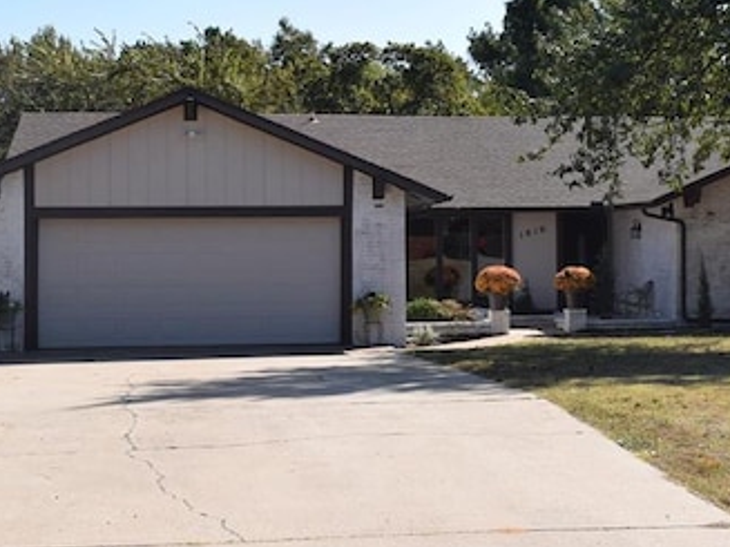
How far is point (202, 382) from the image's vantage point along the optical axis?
702 inches

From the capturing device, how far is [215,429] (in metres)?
13.5

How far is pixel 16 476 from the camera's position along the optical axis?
11.1m

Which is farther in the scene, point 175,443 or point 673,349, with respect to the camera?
point 673,349

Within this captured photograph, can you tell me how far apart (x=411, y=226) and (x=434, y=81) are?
20.5 m

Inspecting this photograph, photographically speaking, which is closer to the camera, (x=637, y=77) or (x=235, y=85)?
(x=637, y=77)

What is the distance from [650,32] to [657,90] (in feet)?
3.90

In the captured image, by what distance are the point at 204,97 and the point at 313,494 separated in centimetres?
1375

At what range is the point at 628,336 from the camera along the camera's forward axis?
25.9m

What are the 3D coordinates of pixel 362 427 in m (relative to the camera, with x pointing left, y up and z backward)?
(0.02, -1.41, -13.47)

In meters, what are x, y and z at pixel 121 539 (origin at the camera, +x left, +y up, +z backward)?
(1.45, -1.59, -8.94)

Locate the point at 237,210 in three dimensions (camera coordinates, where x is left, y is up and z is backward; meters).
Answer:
(2.03, 1.01, -23.56)

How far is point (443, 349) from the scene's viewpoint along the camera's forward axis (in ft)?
75.0

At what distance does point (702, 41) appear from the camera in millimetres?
23274

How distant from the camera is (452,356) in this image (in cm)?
2133

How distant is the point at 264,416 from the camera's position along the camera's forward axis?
14.3 m

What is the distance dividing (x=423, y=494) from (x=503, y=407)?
457 centimetres

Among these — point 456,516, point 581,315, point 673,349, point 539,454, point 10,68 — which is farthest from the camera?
point 10,68

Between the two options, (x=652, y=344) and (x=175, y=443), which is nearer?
(x=175, y=443)

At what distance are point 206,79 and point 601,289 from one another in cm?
1741

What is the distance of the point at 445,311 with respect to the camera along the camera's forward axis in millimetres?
27753

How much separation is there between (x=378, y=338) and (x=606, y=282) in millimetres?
8811

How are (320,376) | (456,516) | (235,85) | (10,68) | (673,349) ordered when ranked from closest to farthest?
(456,516), (320,376), (673,349), (235,85), (10,68)
